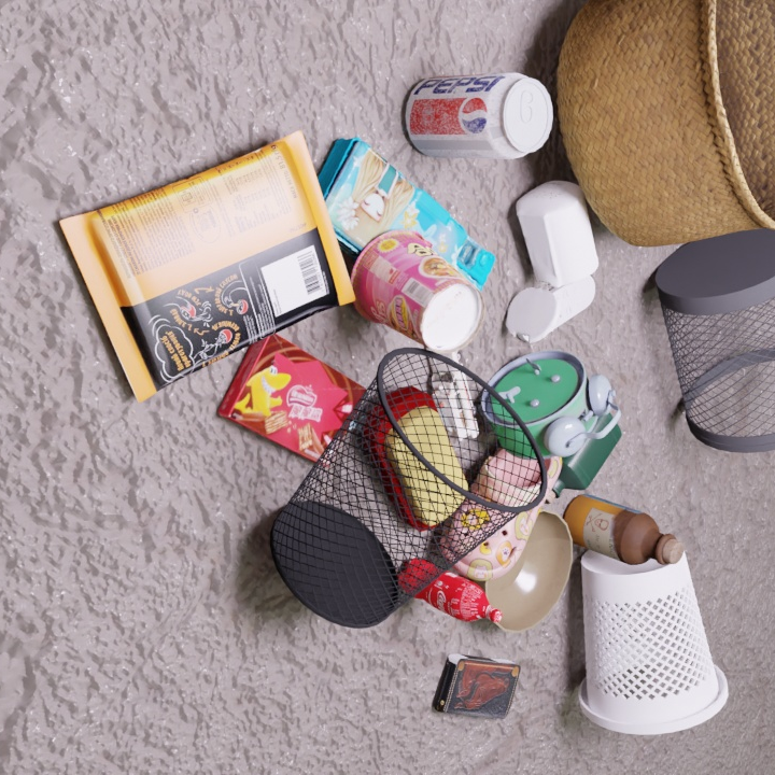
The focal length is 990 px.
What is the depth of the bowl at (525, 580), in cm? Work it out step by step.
Opposite edges: (570, 533), (497, 625)
Real span: about 14.1 cm
Span in the image = sqrt((570 - 497)^2 + (625 - 533)^2) = 117 px
Distance = focal length * real span / span in the image = 990 * 14.1 / 117 = 119.3 cm
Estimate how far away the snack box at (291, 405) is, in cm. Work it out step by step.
Opposite edges: (238, 366), (340, 427)
Real span: about 11.3 cm
Span in the image = sqrt((340 - 238)^2 + (427 - 366)^2) = 119 px
Distance = focal length * real span / span in the image = 990 * 11.3 / 119 = 94.0 cm
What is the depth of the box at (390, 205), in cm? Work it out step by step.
Opposite edges: (325, 159), (483, 288)
Real span: about 20.3 cm
Span in the image = sqrt((483 - 325)^2 + (288 - 159)^2) = 204 px
Distance = focal length * real span / span in the image = 990 * 20.3 / 204 = 98.5 cm
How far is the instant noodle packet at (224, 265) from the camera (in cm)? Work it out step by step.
Opposite edges: (97, 312), (330, 224)
Real span: about 21.2 cm
Span in the image = sqrt((330 - 97)^2 + (312 - 224)^2) = 249 px
Distance = focal length * real span / span in the image = 990 * 21.2 / 249 = 84.3 cm
